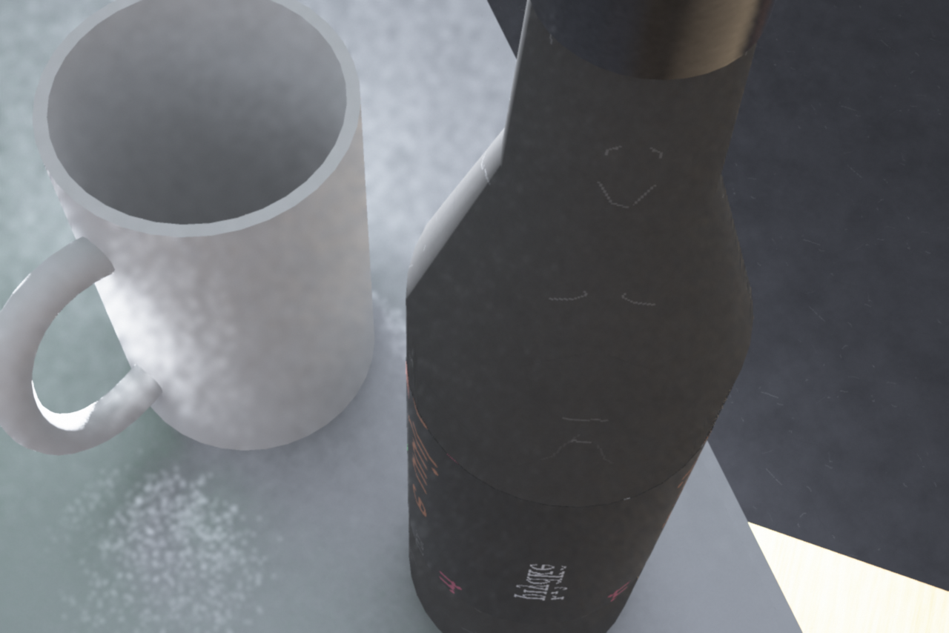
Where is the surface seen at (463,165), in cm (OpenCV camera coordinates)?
(-0.4, -4.7, 40.4)

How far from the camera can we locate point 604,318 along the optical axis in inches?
7.44

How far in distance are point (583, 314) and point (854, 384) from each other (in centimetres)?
156.5

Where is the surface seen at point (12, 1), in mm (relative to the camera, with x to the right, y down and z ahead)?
(-153, -104, 429)

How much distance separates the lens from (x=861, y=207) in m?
1.811

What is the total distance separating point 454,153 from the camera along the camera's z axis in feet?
1.332

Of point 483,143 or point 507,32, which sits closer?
point 483,143

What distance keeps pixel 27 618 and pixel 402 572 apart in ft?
0.315

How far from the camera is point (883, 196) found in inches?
71.76

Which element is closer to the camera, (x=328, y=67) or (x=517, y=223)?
(x=517, y=223)

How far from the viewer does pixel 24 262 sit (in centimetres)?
38.1

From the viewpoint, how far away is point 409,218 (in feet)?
1.291

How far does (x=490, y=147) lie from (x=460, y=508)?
81mm

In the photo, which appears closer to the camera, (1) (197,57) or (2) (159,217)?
(1) (197,57)

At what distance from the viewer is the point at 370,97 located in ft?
1.362

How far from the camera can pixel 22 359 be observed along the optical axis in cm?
27.3

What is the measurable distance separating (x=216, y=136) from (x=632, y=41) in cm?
21.3
